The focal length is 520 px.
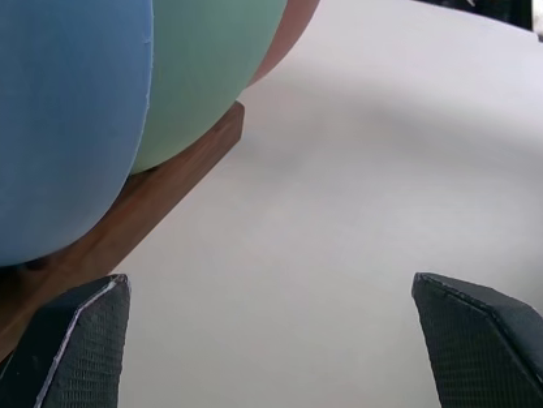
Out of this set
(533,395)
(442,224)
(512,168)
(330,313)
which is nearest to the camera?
(533,395)

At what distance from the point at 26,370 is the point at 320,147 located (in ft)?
0.886

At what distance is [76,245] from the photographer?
0.185 meters

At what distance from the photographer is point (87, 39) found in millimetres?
102

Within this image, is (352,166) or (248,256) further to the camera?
(352,166)

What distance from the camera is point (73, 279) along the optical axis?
0.583 feet

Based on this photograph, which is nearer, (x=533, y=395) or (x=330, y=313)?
(x=533, y=395)

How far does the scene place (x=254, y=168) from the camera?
0.287 meters

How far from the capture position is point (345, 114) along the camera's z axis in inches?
14.33

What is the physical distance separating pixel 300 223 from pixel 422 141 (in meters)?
0.139

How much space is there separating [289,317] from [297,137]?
0.151m

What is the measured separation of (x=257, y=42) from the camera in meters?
0.188

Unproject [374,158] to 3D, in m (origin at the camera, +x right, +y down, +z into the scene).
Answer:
(0.061, -0.027, 0.319)

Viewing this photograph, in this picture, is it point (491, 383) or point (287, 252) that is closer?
point (491, 383)

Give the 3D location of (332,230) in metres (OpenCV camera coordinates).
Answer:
(0.029, 0.013, 0.252)

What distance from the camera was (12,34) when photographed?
0.317ft

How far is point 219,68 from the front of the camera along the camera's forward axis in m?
0.179

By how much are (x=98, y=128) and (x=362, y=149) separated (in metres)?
0.233

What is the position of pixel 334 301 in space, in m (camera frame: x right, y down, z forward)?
(0.025, 0.040, 0.210)

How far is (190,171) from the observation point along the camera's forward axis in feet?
0.840

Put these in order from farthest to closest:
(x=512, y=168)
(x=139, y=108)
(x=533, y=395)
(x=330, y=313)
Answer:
1. (x=512, y=168)
2. (x=330, y=313)
3. (x=139, y=108)
4. (x=533, y=395)

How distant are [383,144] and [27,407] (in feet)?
0.994

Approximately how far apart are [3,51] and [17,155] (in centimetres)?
2.4
